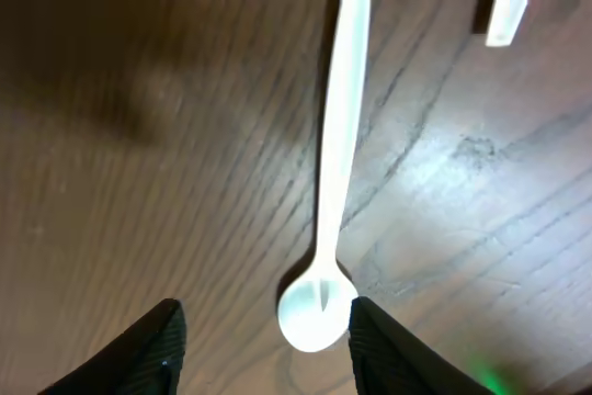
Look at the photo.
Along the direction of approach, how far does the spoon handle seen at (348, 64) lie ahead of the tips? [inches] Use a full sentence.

The gripper's remaining advance to be level with the spoon handle seen at (348, 64) is 1.9 inches.

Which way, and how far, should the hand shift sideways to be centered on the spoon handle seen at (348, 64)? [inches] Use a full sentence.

The arm's lateral step to align the jaws with the spoon handle seen at (348, 64) is 1.1 inches to the right.

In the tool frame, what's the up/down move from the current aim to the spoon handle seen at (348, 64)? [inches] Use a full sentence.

From the hand camera's perspective, the spoon handle seen at (348, 64) is offset from the gripper centerline by 2.5 inches up.

